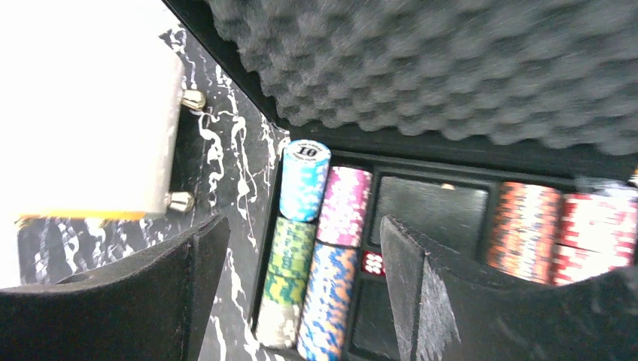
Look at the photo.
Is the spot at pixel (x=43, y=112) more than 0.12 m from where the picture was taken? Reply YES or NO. YES.
